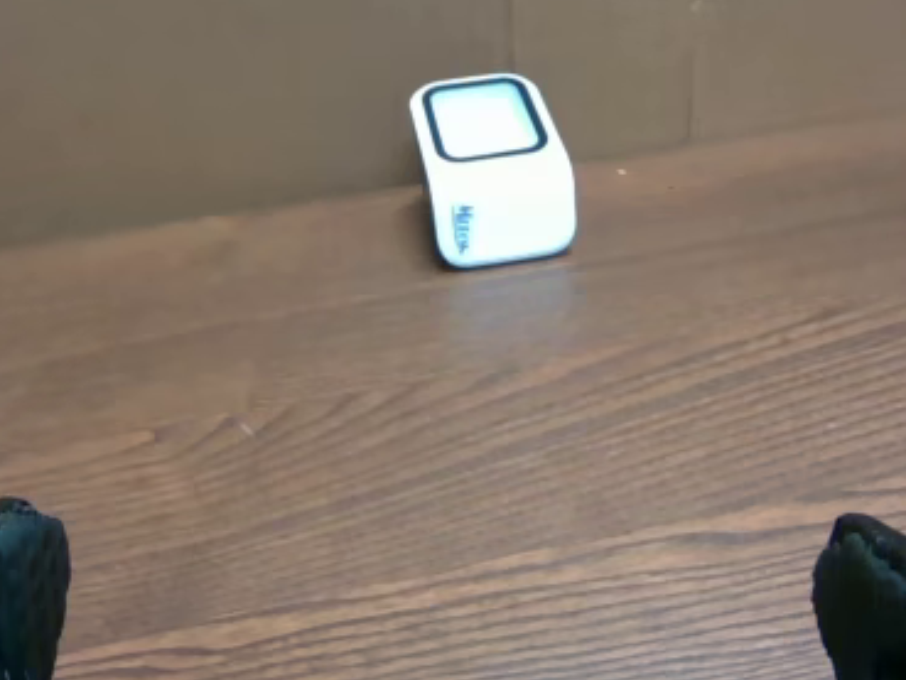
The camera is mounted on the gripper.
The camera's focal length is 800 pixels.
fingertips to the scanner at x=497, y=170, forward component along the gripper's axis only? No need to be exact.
approx. 396mm
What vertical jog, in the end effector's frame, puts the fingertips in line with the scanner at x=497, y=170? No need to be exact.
90mm down
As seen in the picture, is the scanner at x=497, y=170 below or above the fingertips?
above
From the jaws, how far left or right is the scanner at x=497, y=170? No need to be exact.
40mm right
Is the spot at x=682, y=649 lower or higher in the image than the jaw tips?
lower
